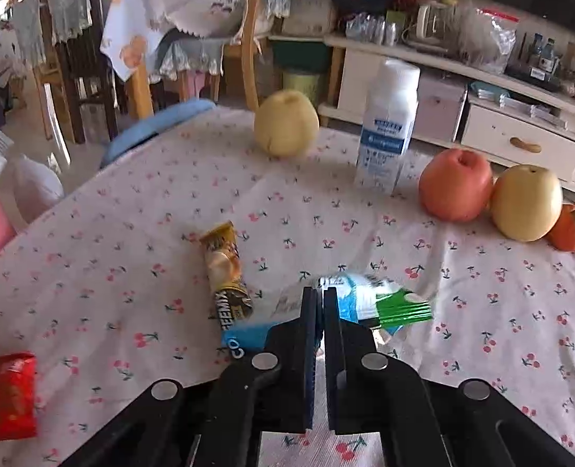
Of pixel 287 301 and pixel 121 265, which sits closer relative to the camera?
pixel 287 301

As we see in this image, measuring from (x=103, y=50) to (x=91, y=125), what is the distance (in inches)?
29.04

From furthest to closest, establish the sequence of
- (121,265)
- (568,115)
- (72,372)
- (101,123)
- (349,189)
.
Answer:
1. (101,123)
2. (568,115)
3. (349,189)
4. (121,265)
5. (72,372)

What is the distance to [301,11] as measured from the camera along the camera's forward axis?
1263 mm

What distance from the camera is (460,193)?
0.266 m

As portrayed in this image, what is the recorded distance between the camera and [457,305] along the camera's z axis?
0.224 metres

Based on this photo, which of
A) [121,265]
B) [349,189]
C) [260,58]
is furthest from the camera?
[260,58]

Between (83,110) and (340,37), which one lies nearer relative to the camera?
(340,37)

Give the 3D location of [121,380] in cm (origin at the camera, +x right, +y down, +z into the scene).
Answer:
(-11.4, 9.9, 18.2)

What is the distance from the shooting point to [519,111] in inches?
38.67

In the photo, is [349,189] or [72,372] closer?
[72,372]

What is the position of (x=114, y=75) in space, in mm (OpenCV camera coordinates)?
(-802, -689, 1185)

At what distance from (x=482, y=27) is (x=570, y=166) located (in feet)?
2.275

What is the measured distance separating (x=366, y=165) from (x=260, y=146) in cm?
15.3

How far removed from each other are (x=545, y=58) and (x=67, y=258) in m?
1.647

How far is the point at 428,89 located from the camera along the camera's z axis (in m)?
1.081

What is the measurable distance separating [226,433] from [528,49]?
164.2 cm

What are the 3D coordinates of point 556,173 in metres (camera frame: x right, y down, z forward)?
(1.127, -0.241, 0.999)

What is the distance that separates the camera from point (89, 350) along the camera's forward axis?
195 mm

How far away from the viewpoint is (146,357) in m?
0.196

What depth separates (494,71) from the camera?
3.107 ft

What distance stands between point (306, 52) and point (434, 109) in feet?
2.107

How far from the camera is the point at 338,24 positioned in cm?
122.8
